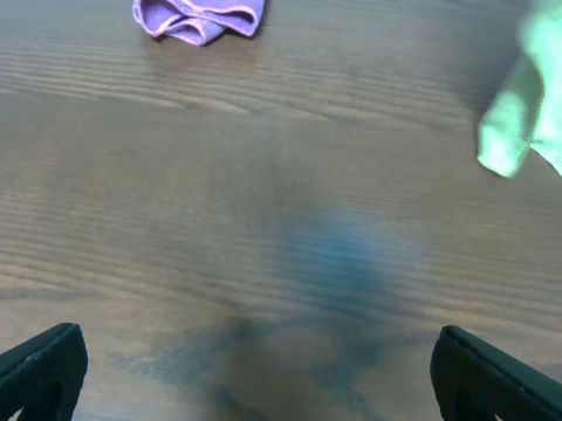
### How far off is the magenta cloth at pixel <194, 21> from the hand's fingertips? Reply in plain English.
Distance from the claw tips to the magenta cloth at pixel <194, 21> is estimated at 366 mm.

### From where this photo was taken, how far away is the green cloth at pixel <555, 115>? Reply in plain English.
From the viewpoint of this photo, the green cloth at pixel <555, 115> is 289 mm away.

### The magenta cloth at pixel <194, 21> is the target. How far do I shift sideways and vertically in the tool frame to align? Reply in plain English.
To line the gripper up with the magenta cloth at pixel <194, 21> in its own frame, it should move 61 mm left and 76 mm up.

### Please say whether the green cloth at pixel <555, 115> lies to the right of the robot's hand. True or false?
True

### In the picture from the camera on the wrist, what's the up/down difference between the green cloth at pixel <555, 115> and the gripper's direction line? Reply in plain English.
The vertical component of the green cloth at pixel <555, 115>'s offset from the gripper axis, in the wrist image, is 11 mm up.

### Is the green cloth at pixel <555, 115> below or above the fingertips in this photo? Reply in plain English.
The green cloth at pixel <555, 115> appears above the fingertips in the photo.

